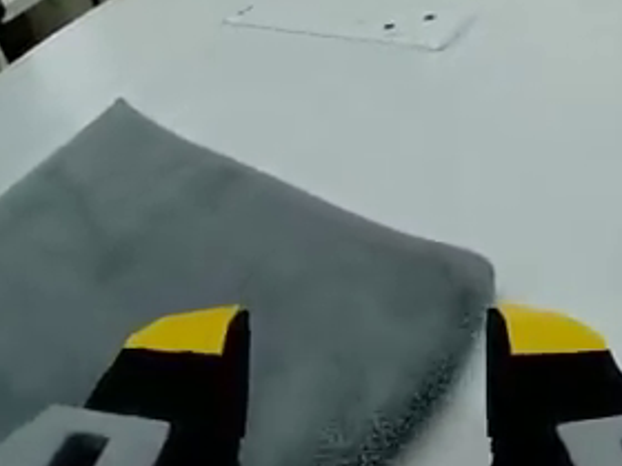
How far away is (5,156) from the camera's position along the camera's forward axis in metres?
0.436

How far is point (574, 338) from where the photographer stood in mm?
89

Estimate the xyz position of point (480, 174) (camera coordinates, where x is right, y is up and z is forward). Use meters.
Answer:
(0.086, 0.028, 0.226)

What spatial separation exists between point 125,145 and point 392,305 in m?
0.267

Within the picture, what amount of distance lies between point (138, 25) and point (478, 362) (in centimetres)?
62.7

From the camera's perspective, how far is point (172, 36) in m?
0.511

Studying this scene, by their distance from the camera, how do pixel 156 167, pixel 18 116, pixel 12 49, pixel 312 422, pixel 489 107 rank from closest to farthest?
pixel 312 422
pixel 489 107
pixel 156 167
pixel 18 116
pixel 12 49

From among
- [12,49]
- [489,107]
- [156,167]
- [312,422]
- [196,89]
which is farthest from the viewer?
[12,49]

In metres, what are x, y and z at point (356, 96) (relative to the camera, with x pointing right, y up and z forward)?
(0.031, 0.092, 0.306)

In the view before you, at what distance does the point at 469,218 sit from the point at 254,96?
0.678 ft

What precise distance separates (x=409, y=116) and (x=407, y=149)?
0.031 metres

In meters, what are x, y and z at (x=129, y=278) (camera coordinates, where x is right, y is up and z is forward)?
(-0.102, -0.030, 0.255)

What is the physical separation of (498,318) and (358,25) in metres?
0.340

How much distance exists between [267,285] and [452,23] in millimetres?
256

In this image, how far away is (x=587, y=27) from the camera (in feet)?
0.896

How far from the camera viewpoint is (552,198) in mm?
200

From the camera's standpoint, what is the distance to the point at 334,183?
0.257 m

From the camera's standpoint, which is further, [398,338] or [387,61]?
[387,61]

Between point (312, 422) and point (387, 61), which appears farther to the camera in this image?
point (387, 61)

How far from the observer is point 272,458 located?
6.55 inches

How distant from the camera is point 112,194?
318 millimetres

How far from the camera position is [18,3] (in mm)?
1719

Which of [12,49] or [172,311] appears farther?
[12,49]
